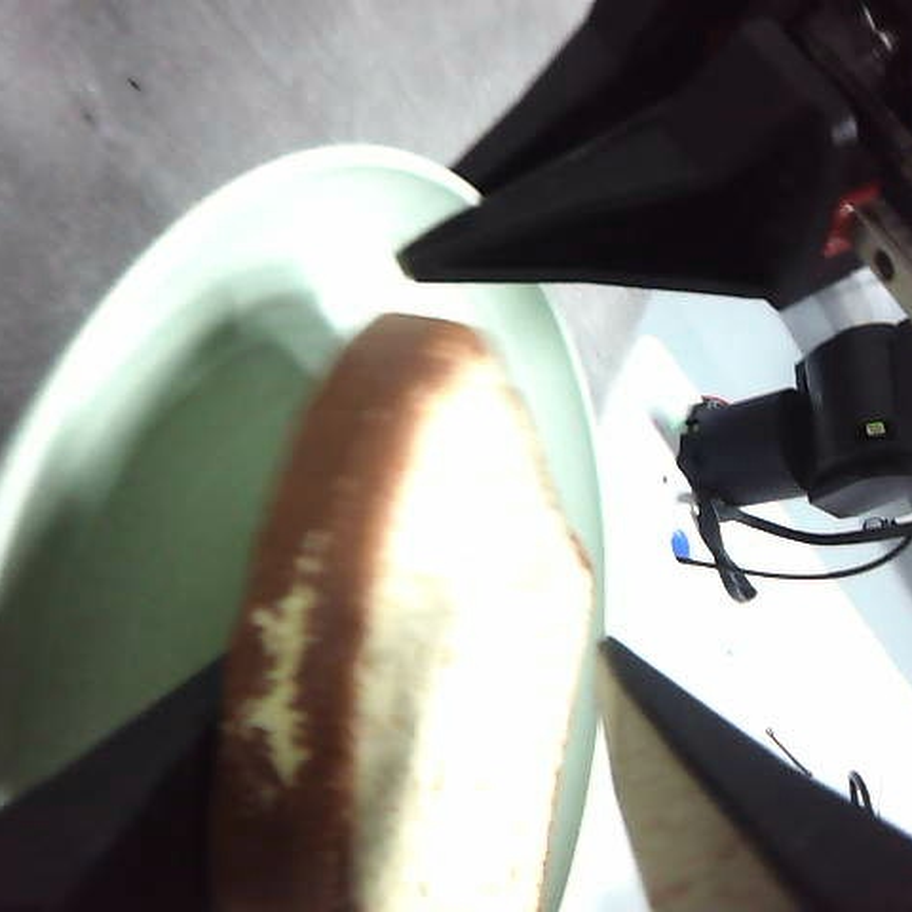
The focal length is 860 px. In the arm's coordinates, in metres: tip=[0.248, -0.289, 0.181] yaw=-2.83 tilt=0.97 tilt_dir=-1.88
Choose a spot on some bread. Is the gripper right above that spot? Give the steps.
Bread: pixel (407, 646)
Going straight down, the gripper lands at: (435, 664)
Gap right in the picture: about -0.022 m
Gap up in the picture: about -0.003 m
Picture right, in the arm's axes = (cos(yaw), sin(yaw)) = (cos(-2.83), sin(-2.83)) = (-0.952, -0.307)
Picture up, in the arm's axes = (-sin(yaw), cos(yaw)) = (0.307, -0.952)
Move = gap right * picture right + gap up * picture up = -0.022 * (-0.952, -0.307) + (-0.003) * (0.307, -0.952) = (0.020, 0.010) m
New position = tip + move = (0.248, -0.289) + (0.020, 0.010) = (0.268, -0.279) m
Distance to move = sqrt(0.020^2 + 0.010^2) = 0.022 m
Lined up (within 0.02 m)? 0.022 >= 0.02, so no
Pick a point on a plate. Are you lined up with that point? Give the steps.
Plate: pixel (99, 578)
Going straight down, the gripper lands at: (435, 664)
Gap right in the picture: about -0.039 m
Gap up in the picture: about 0.012 m
Picture right, in the arm's axes = (cos(yaw), sin(yaw)) = (cos(-2.83), sin(-2.83)) = (-0.952, -0.307)
Picture up, in the arm's axes = (-sin(yaw), cos(yaw)) = (0.307, -0.952)
Move = gap right * picture right + gap up * picture up = -0.039 * (-0.952, -0.307) + 0.012 * (0.307, -0.952) = (0.041, 0.001) m
New position = tip + move = (0.248, -0.289) + (0.041, 0.001) = (0.289, -0.288) m
Distance to move = sqrt(0.041^2 + 0.001^2) = 0.041 m
Lined up (within 0.02 m)? 0.041 >= 0.02, so no
